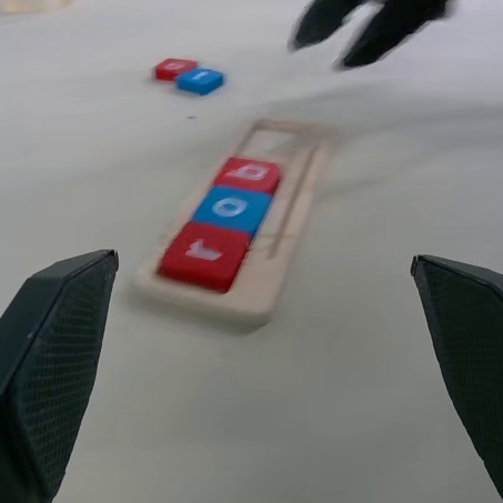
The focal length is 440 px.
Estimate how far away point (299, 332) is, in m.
0.178
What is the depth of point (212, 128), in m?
0.319
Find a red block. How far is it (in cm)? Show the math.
Position in the image: (204, 255)
Edge pixels: (170, 245), (240, 264)
Span in pixels = √((240 − 170)² + (264 − 245)²) = 73 px
Actual span ≈ 3.4 cm
Depth = focal length × actual span ÷ span in pixels = 440 × 3.4 ÷ 73 = 20.5 cm
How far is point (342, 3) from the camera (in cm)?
30.0
